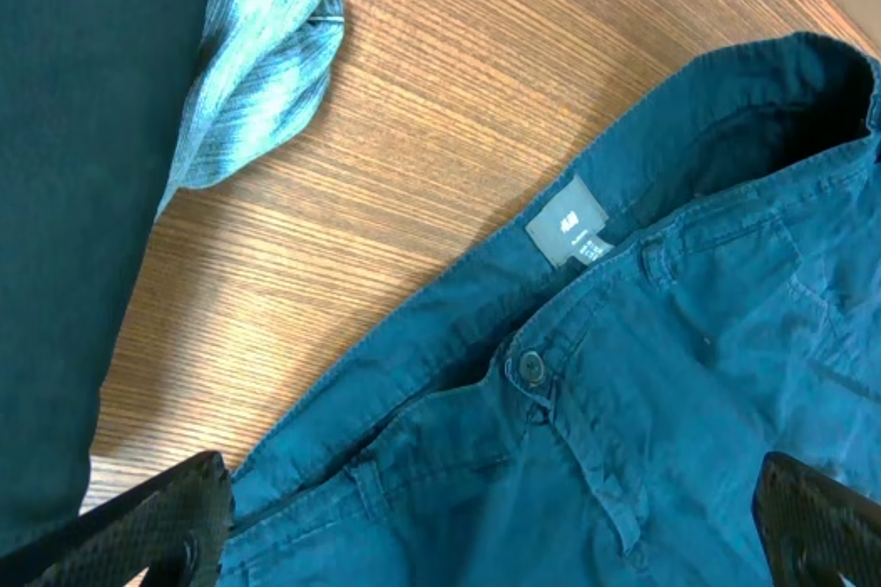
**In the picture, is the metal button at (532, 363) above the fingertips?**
yes

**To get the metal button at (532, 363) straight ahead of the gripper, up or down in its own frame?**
down

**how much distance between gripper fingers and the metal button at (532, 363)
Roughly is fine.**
about 14 cm

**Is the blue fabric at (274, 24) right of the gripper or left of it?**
left

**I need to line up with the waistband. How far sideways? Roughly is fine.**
11 cm to the right

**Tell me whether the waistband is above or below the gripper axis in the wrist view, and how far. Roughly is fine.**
5 cm up

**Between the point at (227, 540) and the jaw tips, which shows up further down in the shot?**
the point at (227, 540)

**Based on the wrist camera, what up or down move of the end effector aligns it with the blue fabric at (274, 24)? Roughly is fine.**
7 cm up

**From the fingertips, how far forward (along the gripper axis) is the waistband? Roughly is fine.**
about 20 cm

